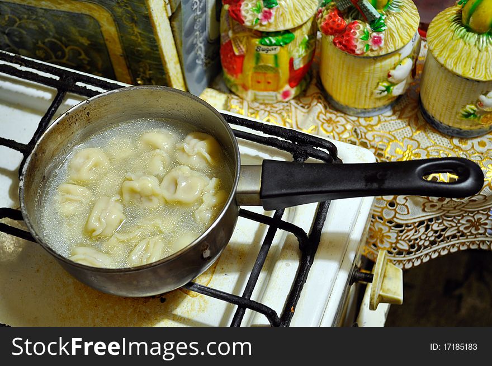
Operator: The length of the metal saucepan is what? Give it in millimetres. Just the number.
Robot: 325
Operator: How long is the black plastic handle from one end to the other? Give it in millimetres. Just the number.
Robot: 153
Operator: What gripper opening do I need for the dumpling @ x=183, y=185? Give it in millimetres. Just the number.
Robot: 36
Operator: Need depth of the dumpling @ x=183, y=185 from the camera. Give it in millimetres. Just the number.
Robot: 594
Operator: Estimate the camera's range to the white stove knob. Give it in millimetres. Just the number.
Robot: 597
